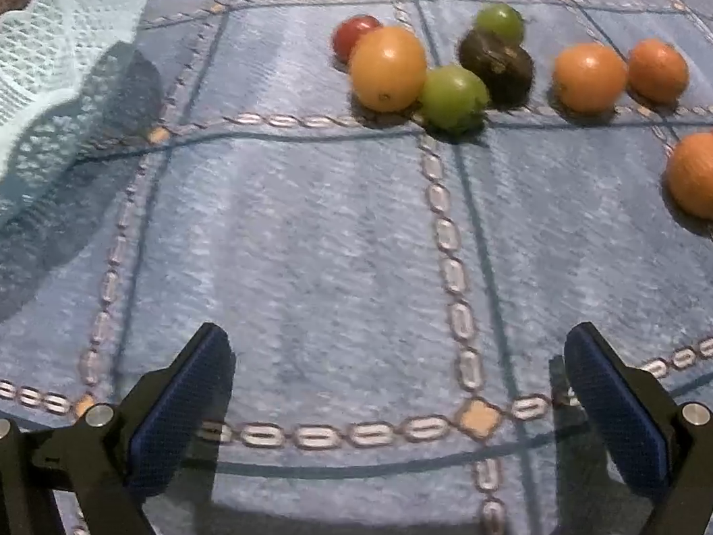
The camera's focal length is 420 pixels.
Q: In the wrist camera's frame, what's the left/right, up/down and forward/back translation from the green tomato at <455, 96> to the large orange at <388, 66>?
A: 3 cm left, 1 cm up, 0 cm forward.
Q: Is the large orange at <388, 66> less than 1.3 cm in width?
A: No.
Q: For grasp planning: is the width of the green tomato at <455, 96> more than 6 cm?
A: No.
